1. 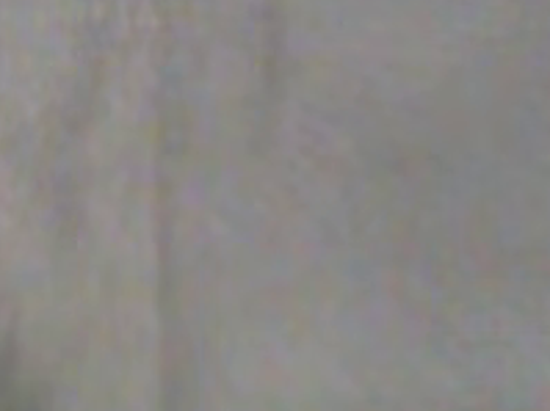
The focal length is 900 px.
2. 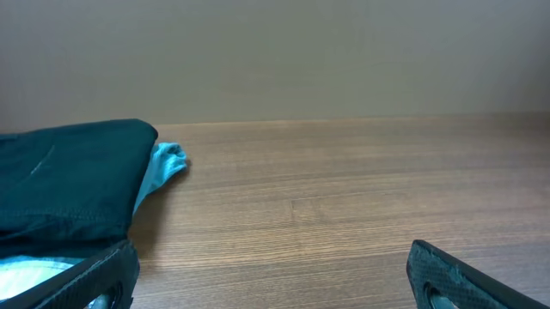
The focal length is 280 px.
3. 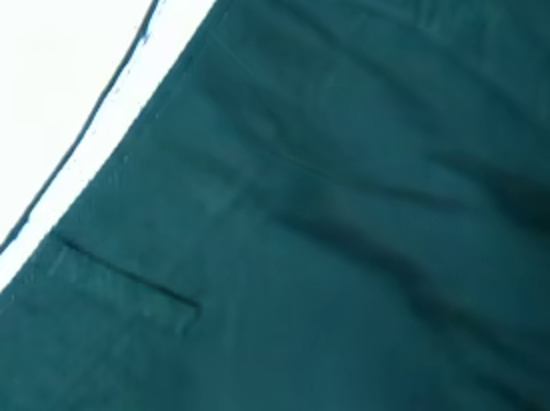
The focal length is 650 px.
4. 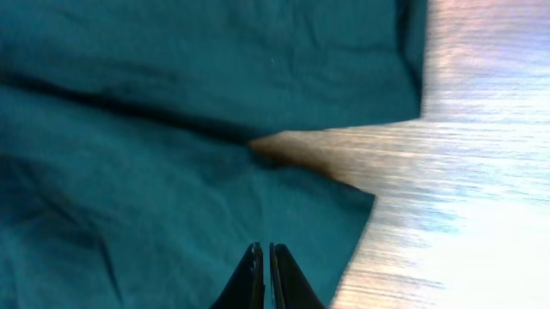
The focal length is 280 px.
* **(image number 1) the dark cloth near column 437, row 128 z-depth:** 0.141m
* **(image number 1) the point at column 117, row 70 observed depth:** 0.148m
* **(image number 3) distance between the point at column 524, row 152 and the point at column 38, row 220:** 0.155m
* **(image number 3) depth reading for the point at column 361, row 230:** 0.210m
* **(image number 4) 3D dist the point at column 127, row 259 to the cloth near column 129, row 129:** 0.111m
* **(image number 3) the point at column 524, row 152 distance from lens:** 0.195m
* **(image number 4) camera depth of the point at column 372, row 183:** 0.160m
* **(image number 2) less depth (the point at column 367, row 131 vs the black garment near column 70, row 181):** the black garment near column 70, row 181
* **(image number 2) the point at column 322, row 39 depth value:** 0.544m
